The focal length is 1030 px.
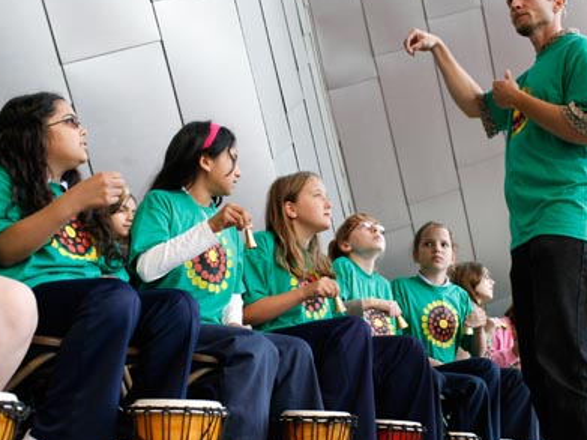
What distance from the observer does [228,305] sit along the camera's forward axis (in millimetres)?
3371

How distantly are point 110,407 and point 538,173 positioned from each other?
1346 millimetres

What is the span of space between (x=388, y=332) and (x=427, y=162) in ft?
8.49

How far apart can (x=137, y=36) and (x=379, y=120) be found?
8.40 feet

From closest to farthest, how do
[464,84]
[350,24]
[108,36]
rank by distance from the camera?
[464,84], [108,36], [350,24]

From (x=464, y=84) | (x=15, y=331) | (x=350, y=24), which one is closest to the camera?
(x=15, y=331)

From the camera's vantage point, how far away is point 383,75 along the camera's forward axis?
6.34m

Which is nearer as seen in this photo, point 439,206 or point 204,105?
point 204,105

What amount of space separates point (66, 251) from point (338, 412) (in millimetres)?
917

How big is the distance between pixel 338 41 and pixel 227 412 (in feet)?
12.9

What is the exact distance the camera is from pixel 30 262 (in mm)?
2629

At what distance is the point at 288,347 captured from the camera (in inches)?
122

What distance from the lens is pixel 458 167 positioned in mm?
6851

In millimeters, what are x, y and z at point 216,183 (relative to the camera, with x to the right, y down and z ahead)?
(-259, -122, 3487)

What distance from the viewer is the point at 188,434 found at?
7.77ft

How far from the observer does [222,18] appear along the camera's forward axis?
14.3 ft

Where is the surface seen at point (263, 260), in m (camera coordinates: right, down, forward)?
(-0.11, 0.15, 3.78)

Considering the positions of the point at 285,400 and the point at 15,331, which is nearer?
the point at 15,331

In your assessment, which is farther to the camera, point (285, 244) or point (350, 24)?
point (350, 24)

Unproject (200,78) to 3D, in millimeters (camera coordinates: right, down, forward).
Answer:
(-386, -586, 4289)

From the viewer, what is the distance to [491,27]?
665 centimetres

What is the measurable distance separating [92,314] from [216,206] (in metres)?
1.31

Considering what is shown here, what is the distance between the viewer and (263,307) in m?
3.51
